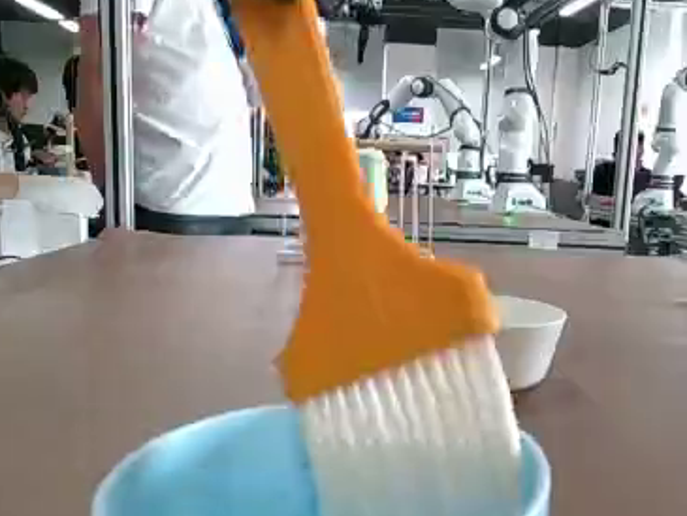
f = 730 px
Q: Please give distance of the point at (224, 85) from the brush near (364, 274).
[A] 416 millimetres
[B] 801 millimetres
[C] 1543 millimetres
A: [C]
Q: Compared with the point at (364, 219), is the point at (224, 85) closer to the camera?
[A] Yes
[B] No
A: [B]
Q: what is distance of the point at (347, 309) to the camera
[A] 117 millimetres
[B] 28 millimetres
[C] 242 millimetres
[D] 57 millimetres
A: [A]
Q: Can you tell how far the brush near (364, 274) is from the camera?
[A] 1008 millimetres
[B] 239 millimetres
[C] 491 millimetres
[D] 116 millimetres
A: [D]
Q: What depth would a depth sensor at the camera report for the point at (672, 490)?
[A] 88 millimetres
[B] 313 millimetres
[C] 166 millimetres
[D] 591 millimetres
A: [B]
Q: How much farther from the viewer is the point at (25, 330) than the point at (448, 396)?
[A] 479 millimetres
[B] 265 millimetres
A: [A]
